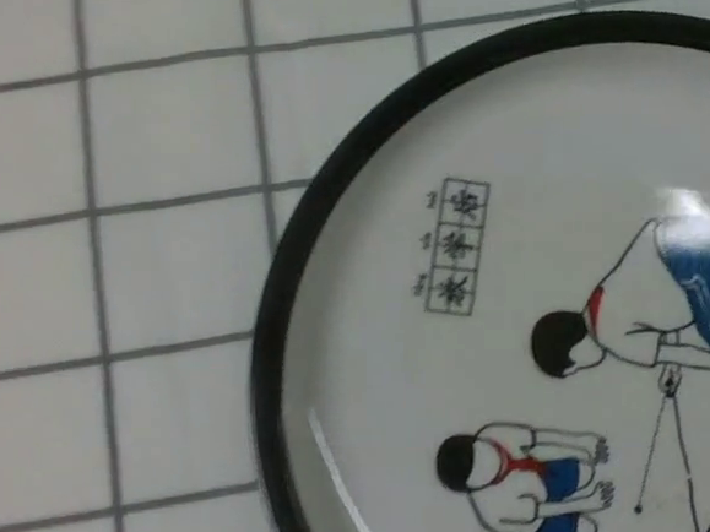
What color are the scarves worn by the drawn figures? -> Red
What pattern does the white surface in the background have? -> A grid of grey lines
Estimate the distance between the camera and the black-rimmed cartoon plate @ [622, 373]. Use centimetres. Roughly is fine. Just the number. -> 30
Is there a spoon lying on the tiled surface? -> No, there is no spoon in view.
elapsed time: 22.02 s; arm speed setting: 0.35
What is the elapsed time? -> The elapsed time is 22.02 s.
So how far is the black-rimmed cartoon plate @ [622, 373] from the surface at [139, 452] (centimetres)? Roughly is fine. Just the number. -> 14
